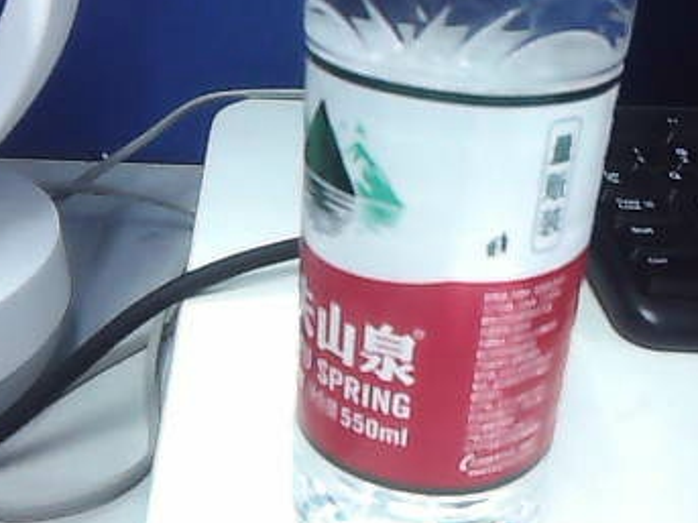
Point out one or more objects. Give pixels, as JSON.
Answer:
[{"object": "water bottle", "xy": [456, 163]}]

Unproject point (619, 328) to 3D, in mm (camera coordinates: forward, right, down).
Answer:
(329, 97, 24)

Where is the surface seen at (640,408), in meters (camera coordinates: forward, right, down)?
(0.295, 0.093, 0.047)

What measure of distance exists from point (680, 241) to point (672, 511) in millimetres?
122

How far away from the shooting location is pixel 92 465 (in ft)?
1.090

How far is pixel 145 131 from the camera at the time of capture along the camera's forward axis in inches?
20.91

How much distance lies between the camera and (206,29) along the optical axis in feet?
1.667

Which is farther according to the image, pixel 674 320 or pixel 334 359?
pixel 674 320

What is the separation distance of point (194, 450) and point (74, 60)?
31.1cm

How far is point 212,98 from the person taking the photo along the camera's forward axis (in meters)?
0.520

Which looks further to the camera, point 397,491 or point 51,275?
point 51,275

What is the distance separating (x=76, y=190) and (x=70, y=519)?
0.234m

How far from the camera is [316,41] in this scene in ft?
0.556

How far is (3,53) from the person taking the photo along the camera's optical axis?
0.323m

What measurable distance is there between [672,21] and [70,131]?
0.351m

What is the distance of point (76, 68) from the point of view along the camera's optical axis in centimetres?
51.4

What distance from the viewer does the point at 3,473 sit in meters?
0.328

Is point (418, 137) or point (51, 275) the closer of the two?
point (418, 137)
